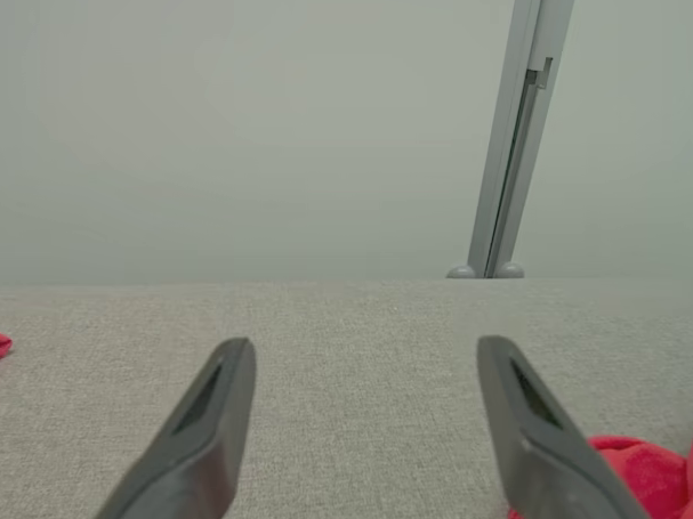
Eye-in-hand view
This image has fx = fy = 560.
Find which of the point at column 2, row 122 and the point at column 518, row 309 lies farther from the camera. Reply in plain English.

Of the pair the point at column 2, row 122 and the point at column 518, row 309, the one farther out is the point at column 2, row 122.

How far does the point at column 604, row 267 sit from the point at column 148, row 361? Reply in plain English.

The straight-line distance between the point at column 148, row 361 and the point at column 604, row 267 is 26.6in.

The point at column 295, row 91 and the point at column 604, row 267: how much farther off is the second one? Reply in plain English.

The additional distance from the camera to the point at column 604, row 267, beyond the point at column 295, row 91, is 6.1in.

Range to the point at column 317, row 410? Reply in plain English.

The point at column 317, row 410 appears at a camera distance of 10.6in.

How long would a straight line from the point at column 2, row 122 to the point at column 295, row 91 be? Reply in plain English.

Going straight from the point at column 2, row 122 to the point at column 295, row 91 covers 11.9in.

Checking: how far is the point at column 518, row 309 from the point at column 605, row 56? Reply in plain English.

A straight line from the point at column 518, row 309 to the point at column 605, row 56 would be 16.8in long.

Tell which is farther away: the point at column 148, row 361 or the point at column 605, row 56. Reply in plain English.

Of the point at column 148, row 361 and the point at column 605, row 56, the more distant from the viewpoint is the point at column 605, row 56.

